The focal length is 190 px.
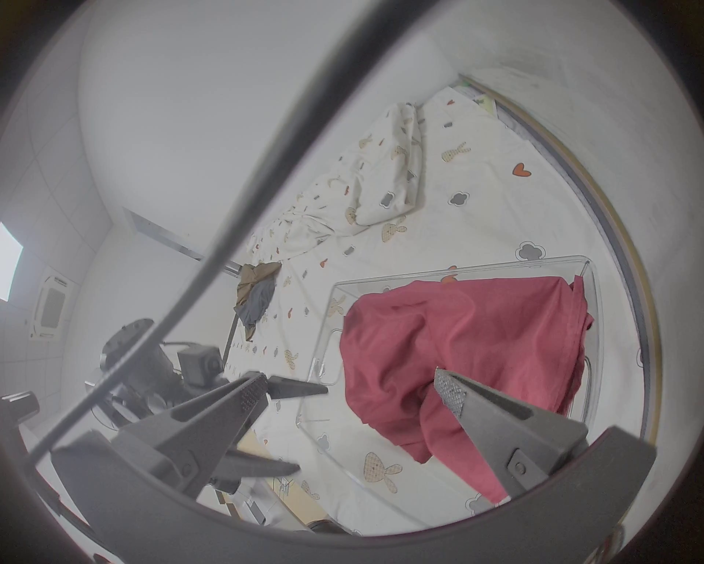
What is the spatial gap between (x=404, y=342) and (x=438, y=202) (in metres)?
0.330

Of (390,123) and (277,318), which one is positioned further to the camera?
(277,318)

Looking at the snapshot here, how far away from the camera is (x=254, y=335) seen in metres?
1.009

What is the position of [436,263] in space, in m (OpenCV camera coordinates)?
(0.161, -0.036, 0.343)

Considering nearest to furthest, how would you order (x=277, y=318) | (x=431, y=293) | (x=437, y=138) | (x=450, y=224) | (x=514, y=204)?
(x=431, y=293), (x=514, y=204), (x=450, y=224), (x=437, y=138), (x=277, y=318)

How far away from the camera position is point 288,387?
0.189 metres

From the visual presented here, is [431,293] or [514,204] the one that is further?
[514,204]

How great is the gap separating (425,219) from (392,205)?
0.087 meters

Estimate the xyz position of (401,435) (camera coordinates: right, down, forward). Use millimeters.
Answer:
(64, 194, 198)

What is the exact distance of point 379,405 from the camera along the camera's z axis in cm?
22.7

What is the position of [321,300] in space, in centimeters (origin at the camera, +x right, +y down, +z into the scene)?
(-9.6, 5.8, 59.9)

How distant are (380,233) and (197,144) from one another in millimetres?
1367

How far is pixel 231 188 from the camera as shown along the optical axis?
47.96 inches

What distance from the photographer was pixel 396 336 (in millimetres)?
230

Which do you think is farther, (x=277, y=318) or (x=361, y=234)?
(x=277, y=318)

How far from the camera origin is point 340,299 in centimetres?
52.5

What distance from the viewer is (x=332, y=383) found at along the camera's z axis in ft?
1.374

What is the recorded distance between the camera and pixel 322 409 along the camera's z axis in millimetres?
407

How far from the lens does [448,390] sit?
7.4cm

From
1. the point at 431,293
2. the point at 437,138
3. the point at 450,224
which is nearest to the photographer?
the point at 431,293

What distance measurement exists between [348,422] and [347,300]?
0.288m

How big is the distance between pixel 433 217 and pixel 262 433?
0.891m

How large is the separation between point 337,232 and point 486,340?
1.883ft
